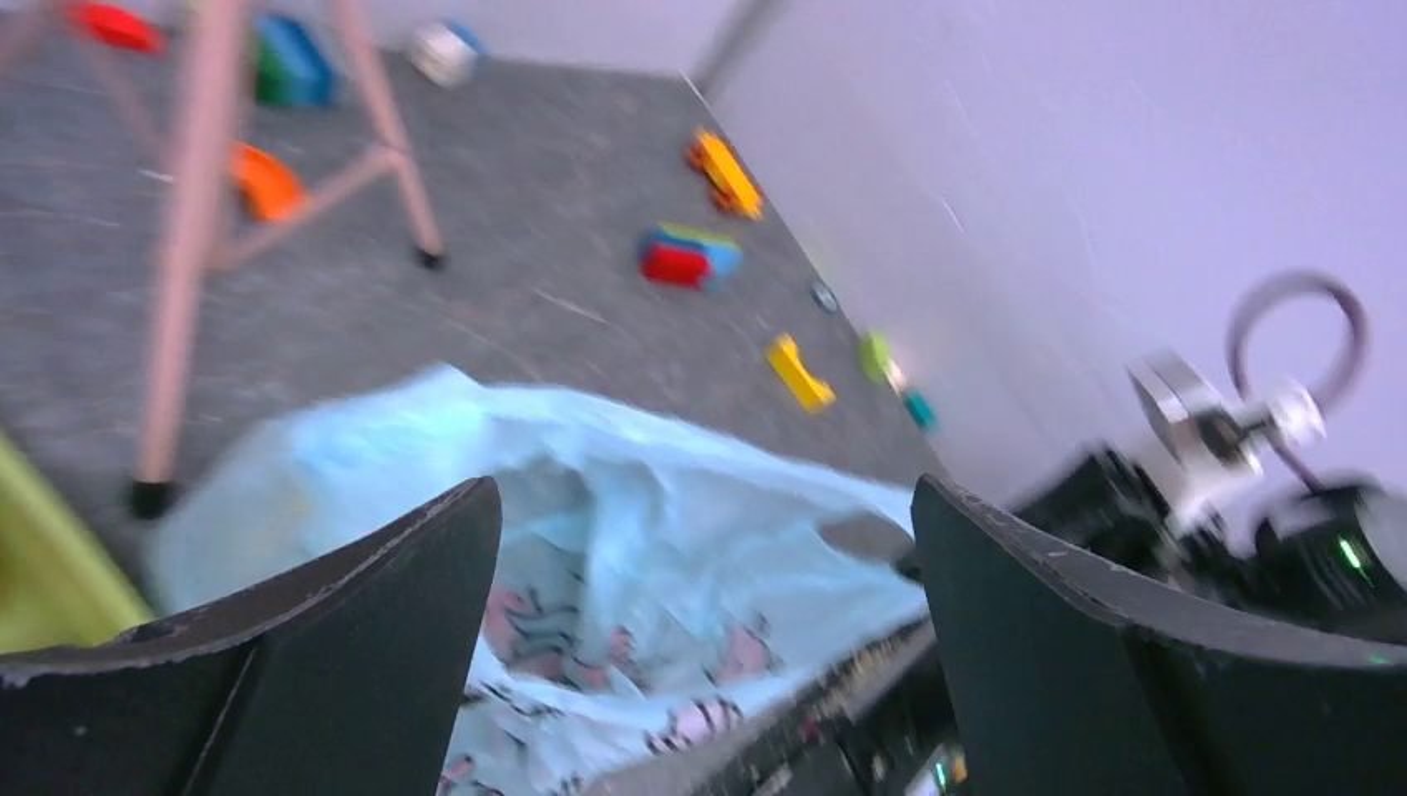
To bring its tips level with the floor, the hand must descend 0.37 metres.
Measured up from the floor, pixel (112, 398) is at 0.00 metres.
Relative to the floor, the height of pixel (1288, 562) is 0.36 metres.
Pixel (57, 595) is 0.03 metres above the floor.
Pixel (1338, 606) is 0.37 metres above the floor.
